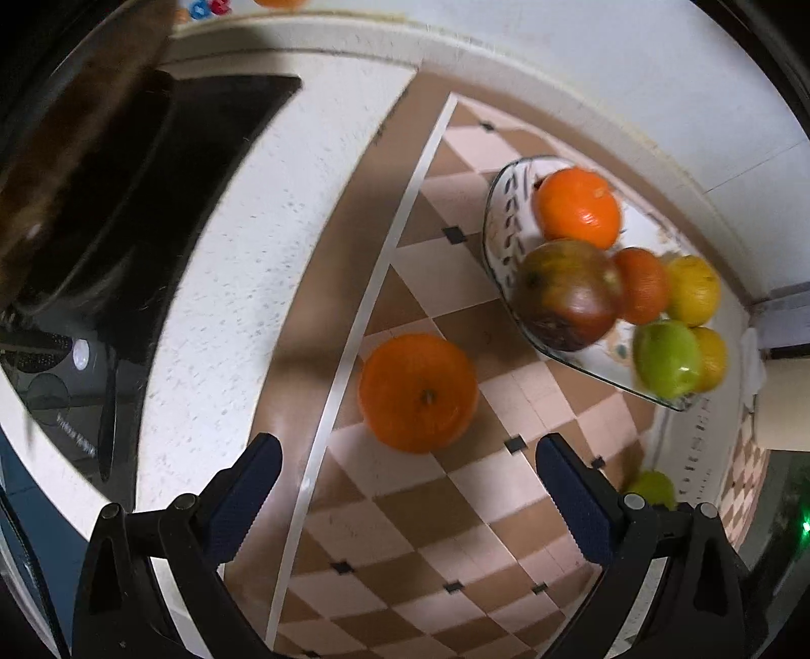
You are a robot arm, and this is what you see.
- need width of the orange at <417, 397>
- 5.9 cm
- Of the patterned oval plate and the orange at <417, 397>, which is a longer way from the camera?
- the patterned oval plate
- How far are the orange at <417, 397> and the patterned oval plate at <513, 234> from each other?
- 12.9 cm
